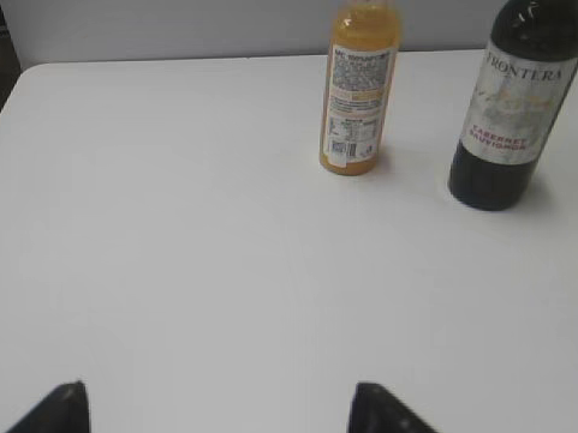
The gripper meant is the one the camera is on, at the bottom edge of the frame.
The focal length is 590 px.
Query: how far forward along the approach axis is the bottle at pixel <535, 50> relative to the finger tips
Measure in metres. Digits only.
Result: 0.270
Query: Vertically, in the tool's frame, how far is it from the tool tip's line to the bottle at pixel <535, 50>? Measure in metres. Digits only. Count up as positive.
Result: +0.071
Query: Estimate the left/right move needed to align the gripper with the bottle at pixel <535, 50>. Measure in metres. Digits only. Positive means left.
Result: -0.188
